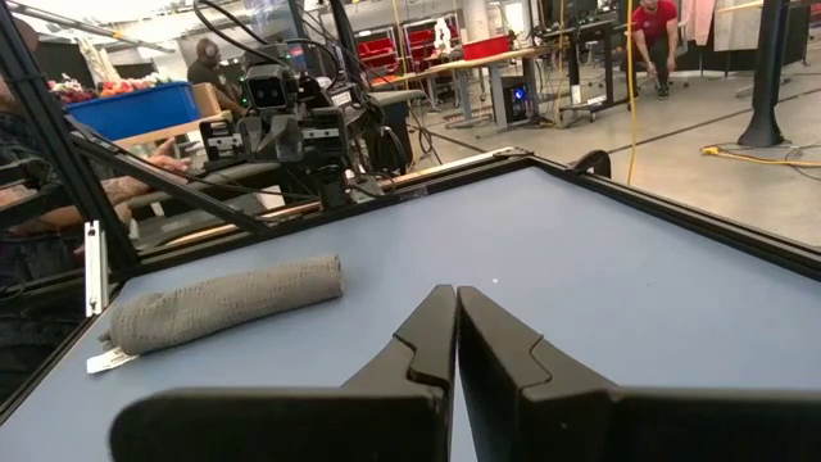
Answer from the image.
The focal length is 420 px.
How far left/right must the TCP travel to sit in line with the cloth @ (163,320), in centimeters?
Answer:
26.1 centimeters to the left.
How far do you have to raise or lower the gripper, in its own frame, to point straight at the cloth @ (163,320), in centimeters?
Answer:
17.3 centimeters down.
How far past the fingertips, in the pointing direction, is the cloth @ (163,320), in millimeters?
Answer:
263 millimeters.
